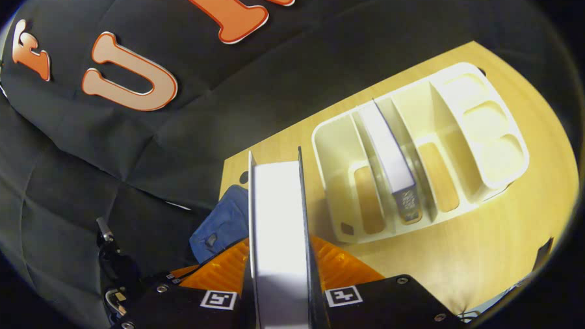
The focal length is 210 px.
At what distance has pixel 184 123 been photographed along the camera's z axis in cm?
61.2

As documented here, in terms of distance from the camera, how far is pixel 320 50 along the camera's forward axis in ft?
1.421

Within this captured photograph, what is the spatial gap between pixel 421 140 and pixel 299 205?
420 mm

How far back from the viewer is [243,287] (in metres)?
0.086

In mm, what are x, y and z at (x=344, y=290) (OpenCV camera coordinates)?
(24, 62, 74)

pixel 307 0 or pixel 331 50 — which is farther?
pixel 331 50

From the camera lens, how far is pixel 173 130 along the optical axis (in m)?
0.634

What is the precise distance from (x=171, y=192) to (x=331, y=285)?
0.928 metres

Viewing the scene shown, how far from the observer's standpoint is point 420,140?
42.3 cm

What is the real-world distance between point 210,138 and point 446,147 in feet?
2.396

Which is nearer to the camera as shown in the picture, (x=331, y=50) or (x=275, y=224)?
(x=275, y=224)

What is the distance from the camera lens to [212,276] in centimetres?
9.2

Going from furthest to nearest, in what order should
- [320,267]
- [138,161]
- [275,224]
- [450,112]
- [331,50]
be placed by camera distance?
[138,161]
[331,50]
[450,112]
[275,224]
[320,267]

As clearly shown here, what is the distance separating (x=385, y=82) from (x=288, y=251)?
0.625 meters

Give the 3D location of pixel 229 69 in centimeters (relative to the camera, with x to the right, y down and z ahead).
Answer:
(-15.3, -26.6, 45.5)

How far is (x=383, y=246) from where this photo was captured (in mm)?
381

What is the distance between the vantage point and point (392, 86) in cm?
53.6
